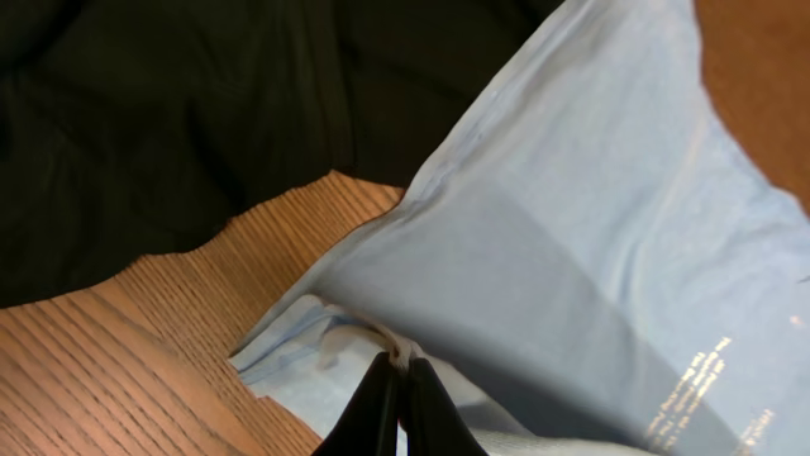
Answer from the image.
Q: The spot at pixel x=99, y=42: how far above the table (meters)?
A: 0.042 metres
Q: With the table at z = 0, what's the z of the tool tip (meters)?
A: 0.154 metres
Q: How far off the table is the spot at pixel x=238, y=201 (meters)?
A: 0.018 metres
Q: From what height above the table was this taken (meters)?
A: 0.249 metres
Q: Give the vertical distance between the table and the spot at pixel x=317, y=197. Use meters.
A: 0.000 metres
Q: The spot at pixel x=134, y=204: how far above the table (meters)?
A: 0.032 metres
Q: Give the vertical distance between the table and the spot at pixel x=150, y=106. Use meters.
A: 0.042 metres
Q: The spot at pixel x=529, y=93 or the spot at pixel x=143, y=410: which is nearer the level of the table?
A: the spot at pixel x=143, y=410
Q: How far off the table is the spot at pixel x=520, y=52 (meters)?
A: 0.026 metres
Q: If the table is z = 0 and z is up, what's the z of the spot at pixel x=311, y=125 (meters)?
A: 0.039 metres
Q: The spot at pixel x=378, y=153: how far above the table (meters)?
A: 0.024 metres
